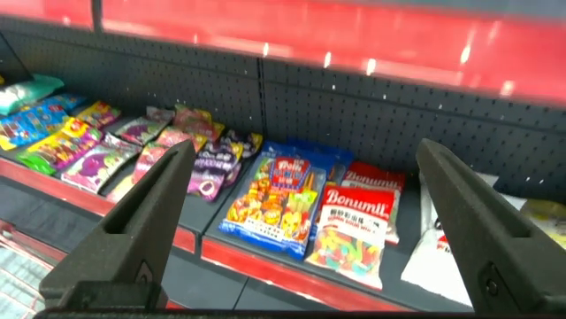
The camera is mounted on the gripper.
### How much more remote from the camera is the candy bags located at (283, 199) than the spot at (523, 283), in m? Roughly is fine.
Approximately 0.47 m.

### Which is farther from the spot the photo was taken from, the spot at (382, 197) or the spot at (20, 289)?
Looks like the spot at (20, 289).

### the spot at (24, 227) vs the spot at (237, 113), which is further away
The spot at (24, 227) is more distant.

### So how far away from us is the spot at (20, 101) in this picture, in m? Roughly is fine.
Around 0.83 m.

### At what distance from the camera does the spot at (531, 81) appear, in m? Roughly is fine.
Maybe 0.16 m.

